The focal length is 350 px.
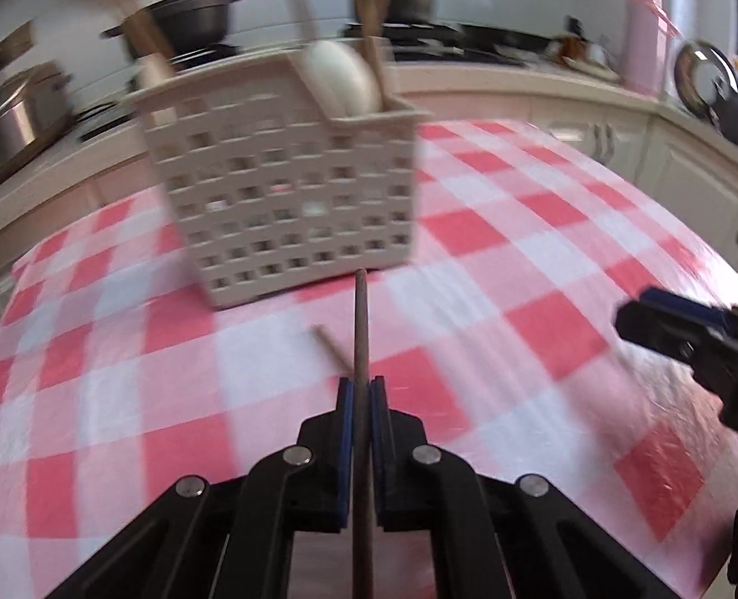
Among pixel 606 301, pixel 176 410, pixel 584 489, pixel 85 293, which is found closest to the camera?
pixel 584 489

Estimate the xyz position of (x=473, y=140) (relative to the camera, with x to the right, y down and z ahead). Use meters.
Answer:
(0.145, -0.222, 0.432)

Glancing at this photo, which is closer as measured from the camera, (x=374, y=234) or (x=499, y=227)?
(x=374, y=234)

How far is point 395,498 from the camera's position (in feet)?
0.22

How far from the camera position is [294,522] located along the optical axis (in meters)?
0.07

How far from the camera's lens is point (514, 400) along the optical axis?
6.45 inches

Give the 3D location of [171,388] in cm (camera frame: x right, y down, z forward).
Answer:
(-11.6, 5.2, 17.5)

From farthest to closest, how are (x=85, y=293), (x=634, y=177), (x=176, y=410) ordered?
(x=634, y=177) > (x=85, y=293) > (x=176, y=410)

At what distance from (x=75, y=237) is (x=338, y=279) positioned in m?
0.37

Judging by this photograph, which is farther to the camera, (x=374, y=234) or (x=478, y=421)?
(x=374, y=234)

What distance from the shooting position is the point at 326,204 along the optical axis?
188mm

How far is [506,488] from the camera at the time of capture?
0.07 metres

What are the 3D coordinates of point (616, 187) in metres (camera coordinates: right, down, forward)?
(0.317, -0.144, 0.345)

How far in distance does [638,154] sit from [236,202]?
1162mm

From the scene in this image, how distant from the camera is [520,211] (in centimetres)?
29.1

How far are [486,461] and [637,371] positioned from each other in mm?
122

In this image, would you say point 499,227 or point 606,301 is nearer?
point 606,301

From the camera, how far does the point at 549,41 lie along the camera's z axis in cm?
74.0

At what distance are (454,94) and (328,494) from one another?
0.55 metres

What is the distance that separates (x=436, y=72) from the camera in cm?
41.7

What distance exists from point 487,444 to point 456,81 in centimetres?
49.5

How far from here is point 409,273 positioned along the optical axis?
0.23 m

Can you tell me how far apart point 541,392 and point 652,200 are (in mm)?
371
